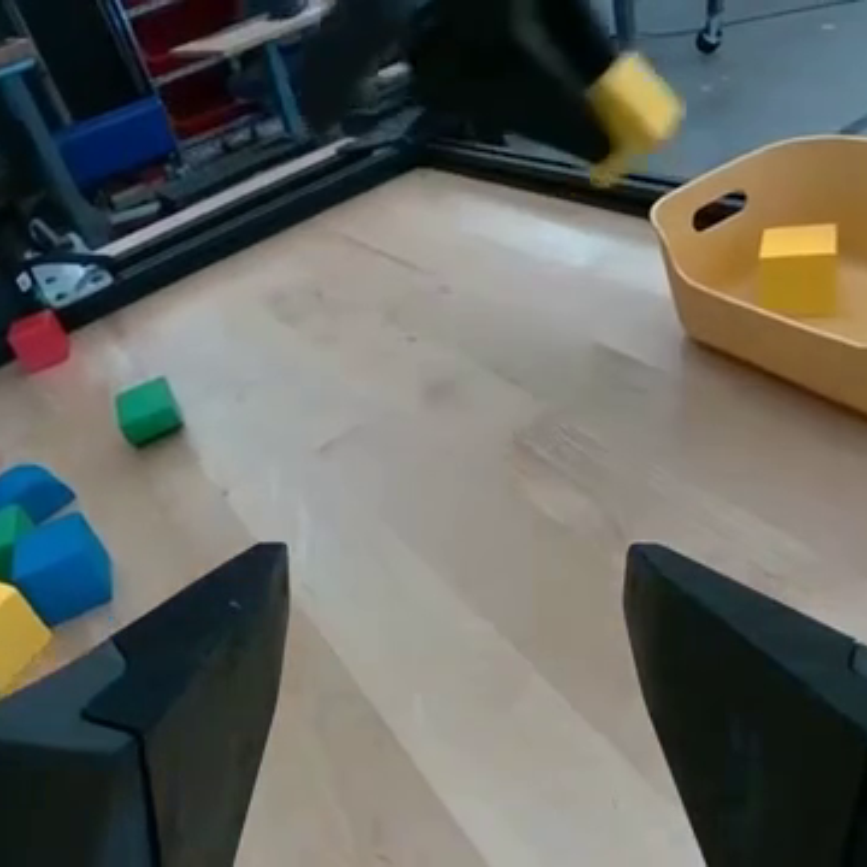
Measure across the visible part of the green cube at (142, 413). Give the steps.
Real size ≈ 3.1 cm
Endpoints: (118, 424), (174, 401)
Apparent size = sqrt((174 - 118)^2 + (424 - 401)^2) = 61 px
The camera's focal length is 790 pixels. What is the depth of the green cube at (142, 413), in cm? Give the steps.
Distance from the camera = focal length * real size / apparent size = 790 * 3.1 / 61 = 40.1 cm
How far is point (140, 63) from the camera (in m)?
3.388
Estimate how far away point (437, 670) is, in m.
0.253
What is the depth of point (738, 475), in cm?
28.4
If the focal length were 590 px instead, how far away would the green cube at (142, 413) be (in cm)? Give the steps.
Distance from the camera = focal length * real size / apparent size = 590 * 3.1 / 61 = 30.0 cm
